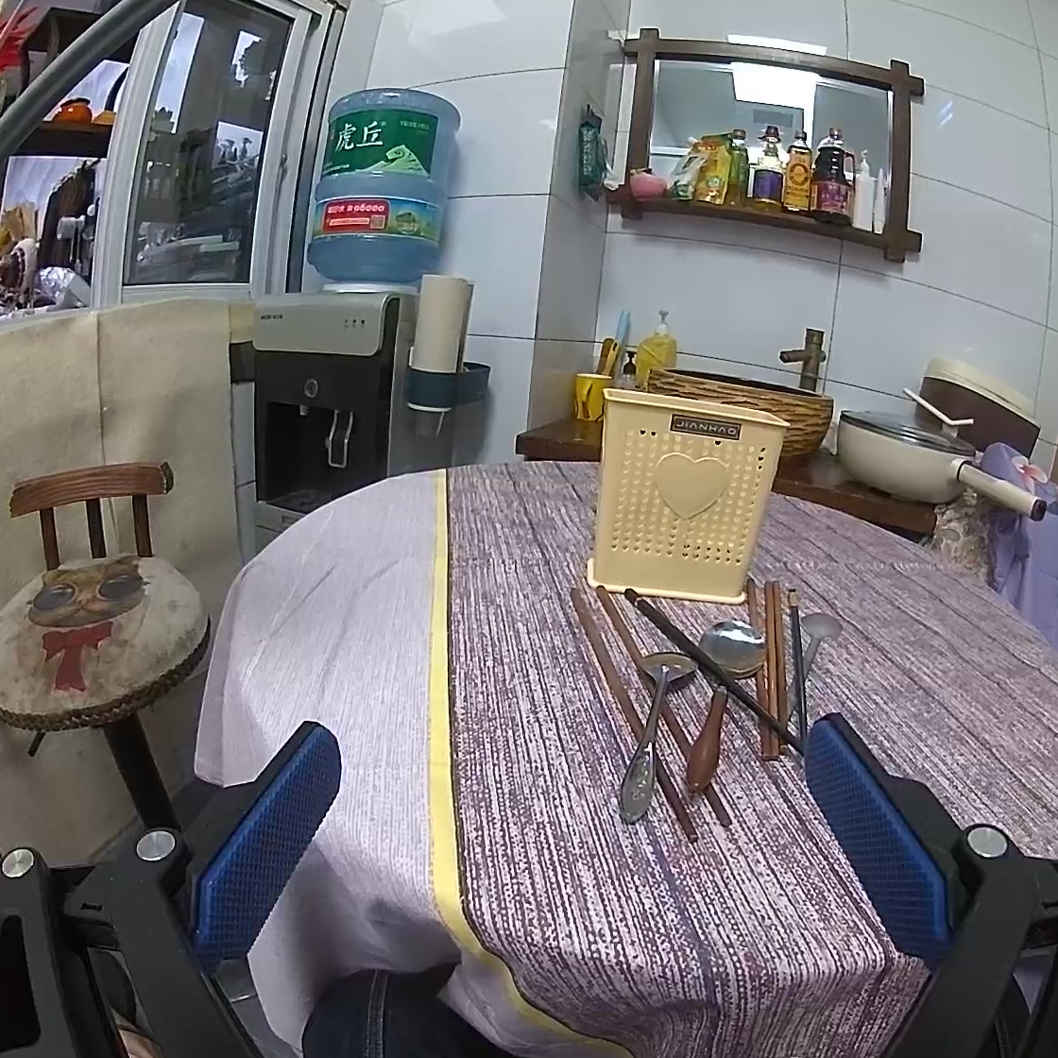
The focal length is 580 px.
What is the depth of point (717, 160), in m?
1.099
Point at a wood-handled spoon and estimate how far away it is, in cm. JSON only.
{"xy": [707, 752], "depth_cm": 27.9}
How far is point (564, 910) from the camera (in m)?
0.194
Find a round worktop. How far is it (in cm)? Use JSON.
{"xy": [930, 680], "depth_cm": 37.2}
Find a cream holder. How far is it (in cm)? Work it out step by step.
Location: (690, 501)
Endpoints: (600, 488), (765, 506)
Span in the image = sqrt((765 - 600)^2 + (506 - 488)^2) = 166 px
Physical span: about 13.2 cm
Depth = focal length * physical span / span in the image = 580 * 13.2 / 166 = 46.1 cm
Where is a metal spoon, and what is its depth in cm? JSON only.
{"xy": [637, 788], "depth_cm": 25.8}
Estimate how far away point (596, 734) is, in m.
0.300
